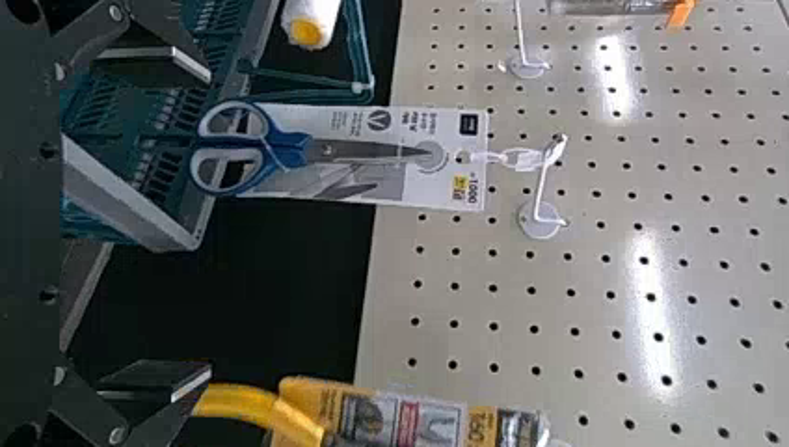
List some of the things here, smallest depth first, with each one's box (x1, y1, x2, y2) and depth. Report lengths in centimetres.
blue handled scissors: [190, 101, 432, 197], 27.7 cm
white metal peg hook: [517, 134, 568, 240], 32.4 cm
white metal peg hook: [499, 0, 551, 78], 40.3 cm

